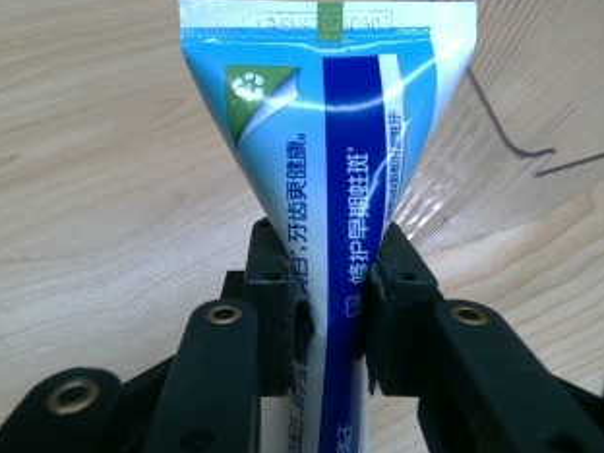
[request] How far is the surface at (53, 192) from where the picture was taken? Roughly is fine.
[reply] About 9 in.
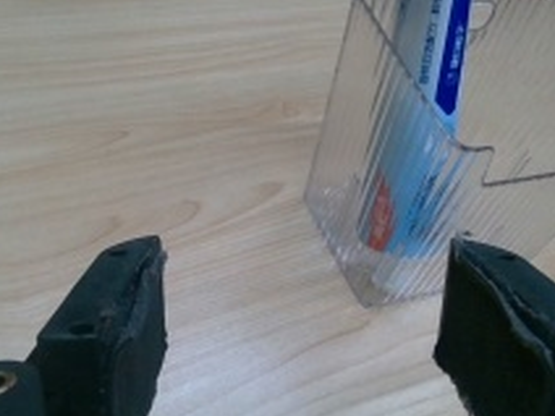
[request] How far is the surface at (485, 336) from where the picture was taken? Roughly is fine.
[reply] About 3 in.
